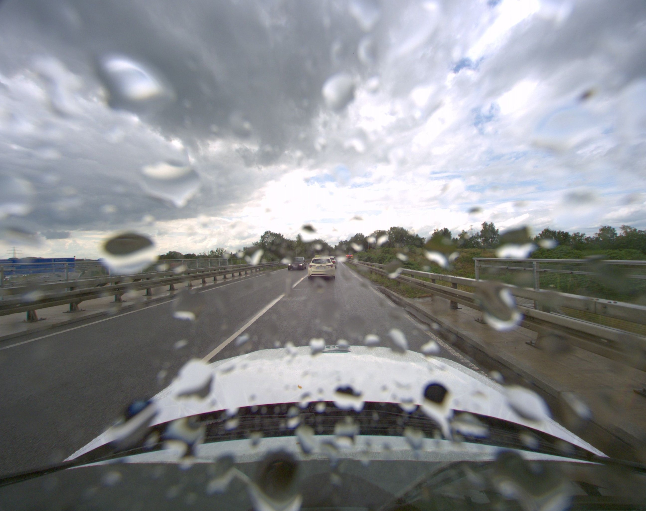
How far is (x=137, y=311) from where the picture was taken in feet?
22.6

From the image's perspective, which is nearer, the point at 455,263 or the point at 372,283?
the point at 372,283

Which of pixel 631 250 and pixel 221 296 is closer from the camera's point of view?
pixel 221 296

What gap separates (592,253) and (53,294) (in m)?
115

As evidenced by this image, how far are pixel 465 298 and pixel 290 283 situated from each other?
386 inches

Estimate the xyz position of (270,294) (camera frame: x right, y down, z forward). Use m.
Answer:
(-2.34, 1.62, 9.86)

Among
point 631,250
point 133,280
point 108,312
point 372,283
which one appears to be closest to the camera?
point 108,312

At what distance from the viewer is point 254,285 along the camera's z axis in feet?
42.4

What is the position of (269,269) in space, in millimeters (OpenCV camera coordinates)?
(-6389, 1647, 26471)

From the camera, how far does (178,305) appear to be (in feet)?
25.3

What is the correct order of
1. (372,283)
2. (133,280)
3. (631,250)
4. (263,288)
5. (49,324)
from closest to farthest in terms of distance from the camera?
(49,324)
(133,280)
(263,288)
(372,283)
(631,250)

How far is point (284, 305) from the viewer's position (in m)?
7.60

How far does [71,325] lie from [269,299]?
482 centimetres

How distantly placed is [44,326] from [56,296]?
1.01 meters

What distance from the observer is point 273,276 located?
59.2 feet

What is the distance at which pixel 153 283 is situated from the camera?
915 centimetres

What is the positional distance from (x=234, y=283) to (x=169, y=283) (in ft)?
13.0

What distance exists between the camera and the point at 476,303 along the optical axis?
4.82 meters

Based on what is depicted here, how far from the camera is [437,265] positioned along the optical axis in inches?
2907

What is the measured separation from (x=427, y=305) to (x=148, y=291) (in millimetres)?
9971

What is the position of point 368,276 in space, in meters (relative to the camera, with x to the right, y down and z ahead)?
(2.91, 1.54, 17.15)

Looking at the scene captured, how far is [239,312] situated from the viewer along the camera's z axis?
681cm

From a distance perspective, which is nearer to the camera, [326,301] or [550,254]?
[326,301]
